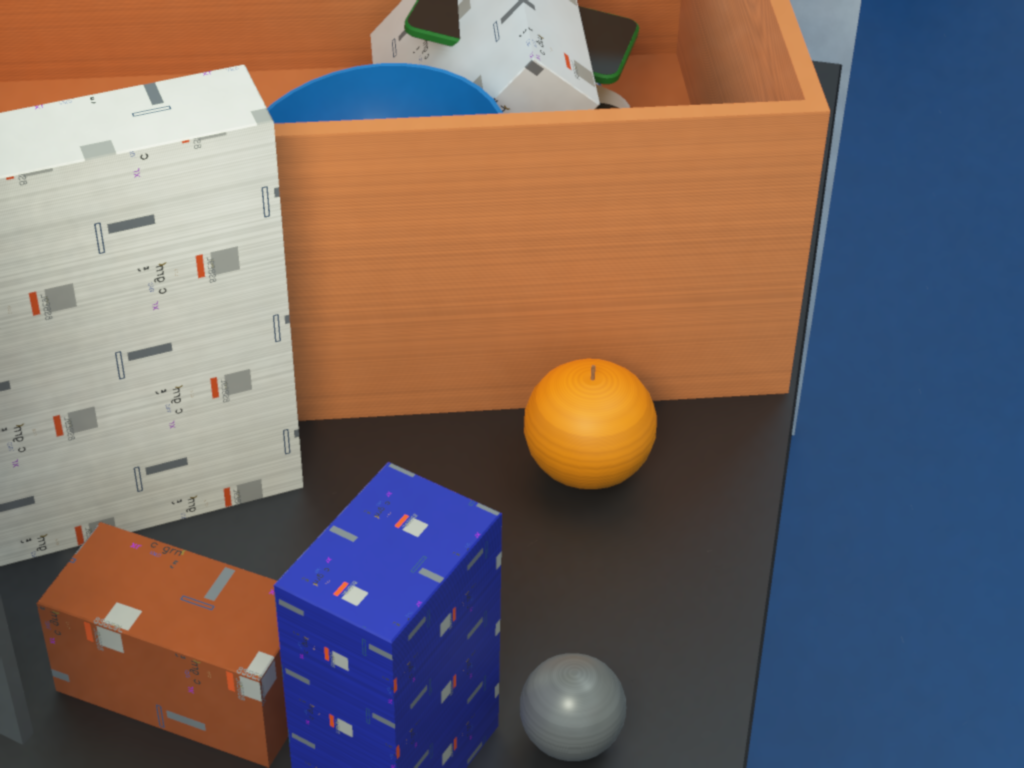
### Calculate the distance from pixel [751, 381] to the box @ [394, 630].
0.43 m

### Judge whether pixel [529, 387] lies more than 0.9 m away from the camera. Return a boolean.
true

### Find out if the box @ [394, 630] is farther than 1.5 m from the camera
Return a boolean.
false

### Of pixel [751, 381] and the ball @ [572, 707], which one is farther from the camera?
Pixel [751, 381] is further.

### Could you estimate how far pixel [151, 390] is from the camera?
About 1.13 m.

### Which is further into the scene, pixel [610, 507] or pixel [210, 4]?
Pixel [210, 4].

